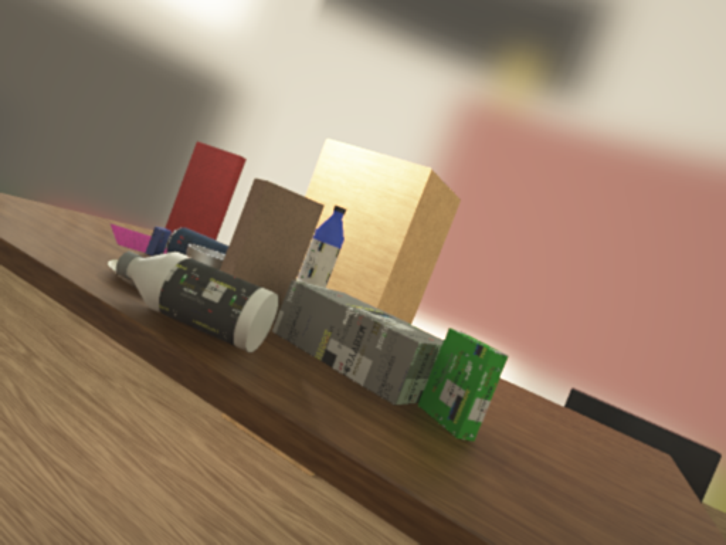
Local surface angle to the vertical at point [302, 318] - 0°
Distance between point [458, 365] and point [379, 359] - 91 millimeters
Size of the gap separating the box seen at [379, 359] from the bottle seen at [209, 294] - 72 millimeters
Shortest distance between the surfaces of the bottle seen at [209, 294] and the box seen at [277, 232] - 104 millimeters
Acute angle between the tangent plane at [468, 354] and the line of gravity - 0°
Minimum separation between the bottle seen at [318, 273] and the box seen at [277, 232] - 296 millimeters
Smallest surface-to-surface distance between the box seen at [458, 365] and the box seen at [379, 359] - 5 millimeters
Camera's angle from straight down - 87°
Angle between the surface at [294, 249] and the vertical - 0°
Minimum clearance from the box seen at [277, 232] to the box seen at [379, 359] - 48 millimeters
